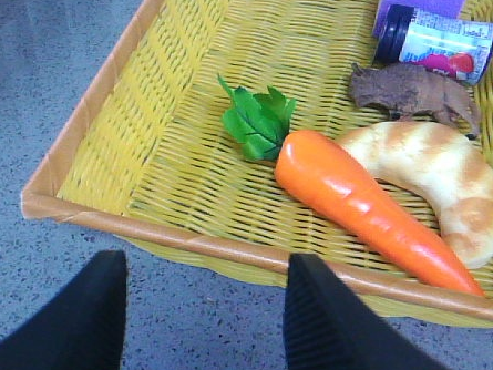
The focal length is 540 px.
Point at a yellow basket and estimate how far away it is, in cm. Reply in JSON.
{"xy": [156, 227], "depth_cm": 23.8}
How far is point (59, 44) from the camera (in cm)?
44.3
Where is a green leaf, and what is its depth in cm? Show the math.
Pixel: (255, 122)
Endpoints: (221, 116), (289, 129)
Apparent span = √((289 − 221)² + (129 − 116)²) = 69 px
Real span ≈ 4.4 cm
Depth = focal length × real span / apparent span = 540 × 4.4 / 69 = 34.4 cm
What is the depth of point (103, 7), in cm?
48.0
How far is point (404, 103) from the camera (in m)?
0.378
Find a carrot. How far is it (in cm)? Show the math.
Pixel: (366, 211)
Endpoints: (323, 215), (366, 169)
Apparent span = √((366 − 323)² + (215 − 169)²) = 63 px
Real span ≈ 3.7 cm
Depth = focal length × real span / apparent span = 540 × 3.7 / 63 = 31.7 cm
